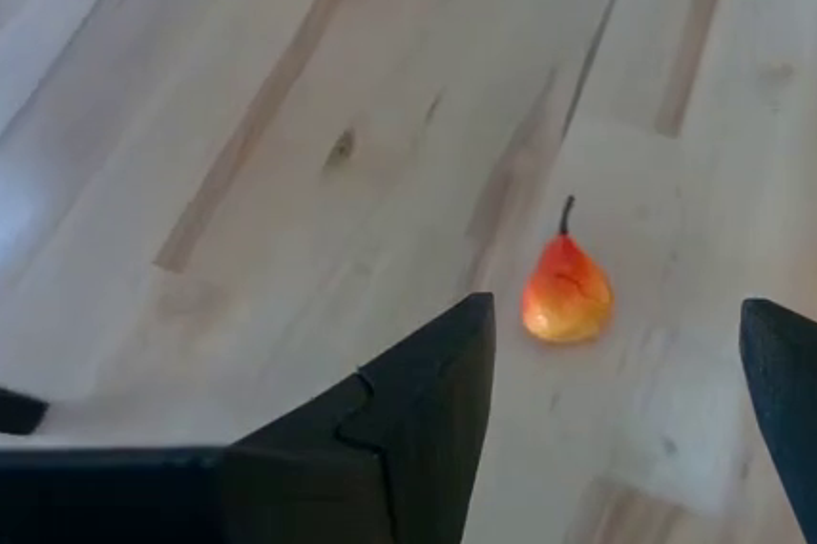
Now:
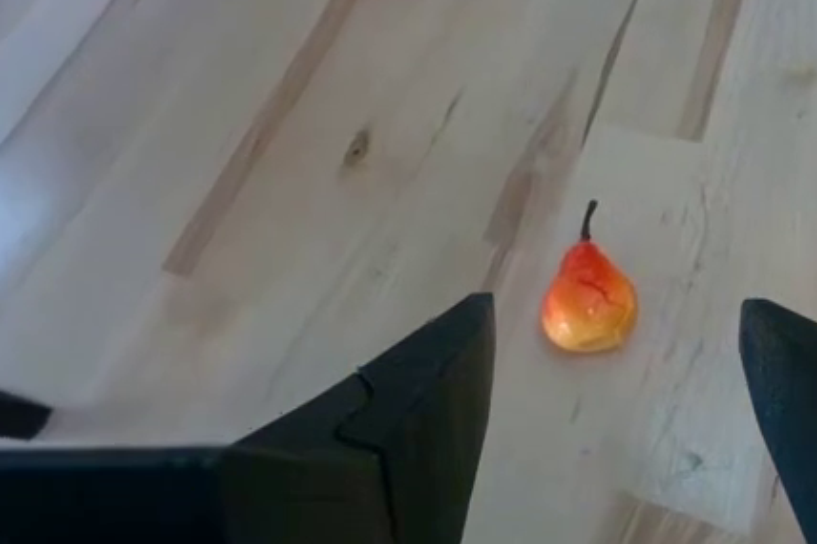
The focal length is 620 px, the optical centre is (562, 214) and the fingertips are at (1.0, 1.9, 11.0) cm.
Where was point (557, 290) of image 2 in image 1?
[535, 283]
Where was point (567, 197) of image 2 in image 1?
[547, 193]
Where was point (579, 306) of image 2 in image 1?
[556, 299]
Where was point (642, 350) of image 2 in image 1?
[618, 340]
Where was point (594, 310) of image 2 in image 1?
[570, 302]
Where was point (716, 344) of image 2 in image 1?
[691, 334]
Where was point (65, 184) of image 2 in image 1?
[57, 182]
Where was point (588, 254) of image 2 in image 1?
[566, 249]
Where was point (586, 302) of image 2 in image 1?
[563, 295]
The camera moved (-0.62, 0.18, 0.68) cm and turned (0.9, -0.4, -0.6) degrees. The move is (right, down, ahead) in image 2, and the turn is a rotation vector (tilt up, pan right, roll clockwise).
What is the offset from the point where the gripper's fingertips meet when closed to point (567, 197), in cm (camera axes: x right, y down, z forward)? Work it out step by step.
Match in image 1: (547, 193)
Lens distortion: small, but the shift is too small to rely on once the turn is undone
Depth by eye: about 23.1 cm
Right of the camera = (x - centre x) * depth / focal length = (567 - 562) * 23.1 / 620 = 0.2 cm
Down from the camera = (y - centre y) * depth / focal length = (197 - 214) * 23.1 / 620 = -0.6 cm
Offset = (right, down, depth) - fingertips = (0.2, -0.6, 23.1) - (1.0, 1.9, 11.0) = (-0.8, -2.5, 12.1) cm
Between the fingers? no
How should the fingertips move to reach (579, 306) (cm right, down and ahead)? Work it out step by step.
Match in image 1: (556, 299)
Lens distortion: small
Corrected for the turn = (556, 299) rotated by (-0.9, 0.4, 0.6) degrees = (559, 309)
Disparity in x = 559 - 579 = -20 px
Pixels from centre = 559 - 562 = -3 px
Depth = (focal length * move right - pixels from centre * move ahead) / disparity = (620 * (-0.62) - (-3) * 0.68) / (-20) = (-384.4 - (-2.04)) / (-20) = -382.36 / (-20) = 19.1 cm
Right of the camera = (x - centre x) * depth / focal length = (579 - 562) * 19.1 / 620 = 0.5 cm
Down from the camera = (y - centre y) * depth / focal length = (306 - 214) * 19.1 / 620 = 2.8 cm
Offset = (right, down, depth) - fingertips = (0.5, 2.8, 19.1) - (1.0, 1.9, 11.0) = (-0.5, 0.9, 8.1) cm
Between the fingers? no
